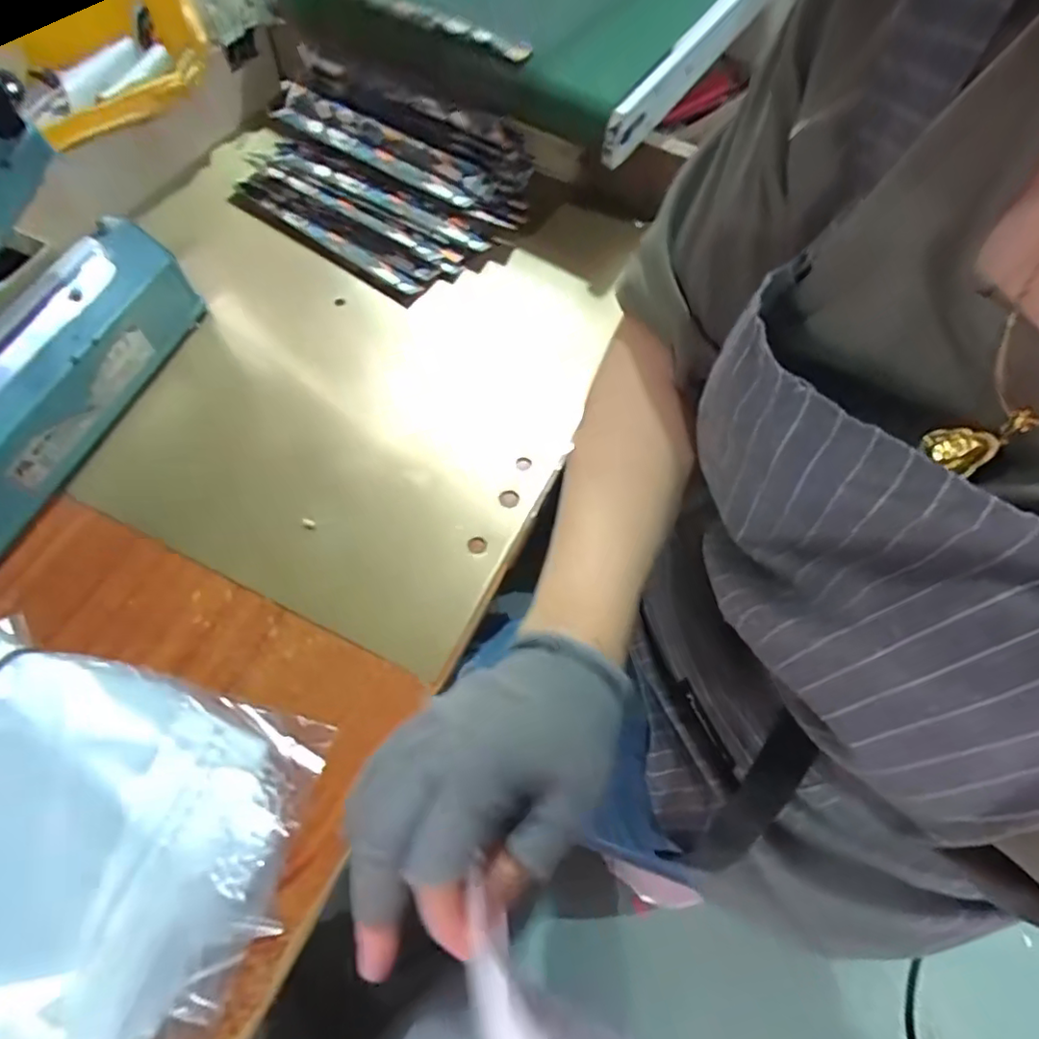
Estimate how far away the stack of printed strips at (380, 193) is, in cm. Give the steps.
Edges: (271, 110), (517, 233)
Physical size ≈ 27.3 cm
Apparent size = sqrt((517 - 271)^2 + (233 - 110)^2) = 275 px
Focal length ≈ 610 px
Depth = focal length * physical size / apparent size = 610 * 27.3 / 275 = 60.6 cm
